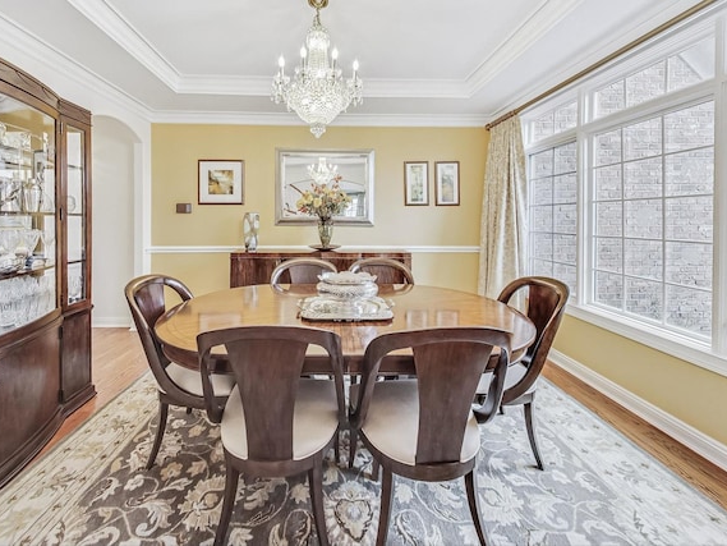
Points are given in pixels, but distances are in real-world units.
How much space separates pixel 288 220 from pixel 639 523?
3938mm

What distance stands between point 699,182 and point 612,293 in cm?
102

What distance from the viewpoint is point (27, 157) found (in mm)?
2171

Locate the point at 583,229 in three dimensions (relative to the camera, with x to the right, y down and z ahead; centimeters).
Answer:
(182, -36, 334)

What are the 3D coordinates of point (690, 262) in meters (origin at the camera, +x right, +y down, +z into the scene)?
(1.98, -0.06, 2.46)

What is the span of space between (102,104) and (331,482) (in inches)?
148

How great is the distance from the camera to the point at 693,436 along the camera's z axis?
2.25m

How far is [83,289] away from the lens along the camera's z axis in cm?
283

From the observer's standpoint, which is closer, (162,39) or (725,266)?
(725,266)

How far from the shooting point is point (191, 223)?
458cm

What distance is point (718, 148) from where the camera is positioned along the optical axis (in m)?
2.17

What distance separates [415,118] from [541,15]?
205 centimetres

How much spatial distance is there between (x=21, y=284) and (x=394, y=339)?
217 cm

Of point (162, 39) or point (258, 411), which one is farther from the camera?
point (162, 39)

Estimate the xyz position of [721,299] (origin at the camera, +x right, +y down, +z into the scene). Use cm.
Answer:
(191, 14, 218)

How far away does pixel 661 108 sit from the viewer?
254cm

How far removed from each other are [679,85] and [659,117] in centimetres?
19

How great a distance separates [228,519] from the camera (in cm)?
145

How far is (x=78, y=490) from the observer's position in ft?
5.85

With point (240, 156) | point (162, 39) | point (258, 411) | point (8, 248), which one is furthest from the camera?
point (240, 156)

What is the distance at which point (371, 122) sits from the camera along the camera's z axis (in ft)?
15.1

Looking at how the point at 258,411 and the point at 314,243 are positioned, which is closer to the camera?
the point at 258,411

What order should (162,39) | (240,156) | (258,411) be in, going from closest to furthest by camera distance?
(258,411), (162,39), (240,156)
